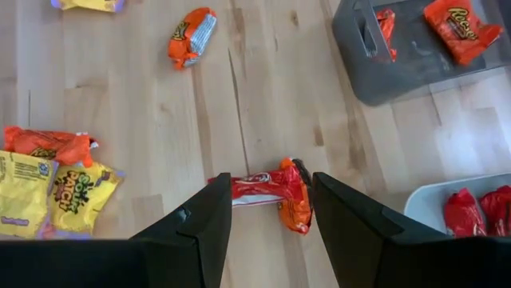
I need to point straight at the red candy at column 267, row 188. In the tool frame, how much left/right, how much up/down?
0.2 cm right; 6.9 cm down.
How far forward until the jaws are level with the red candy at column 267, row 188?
11.6 cm forward.
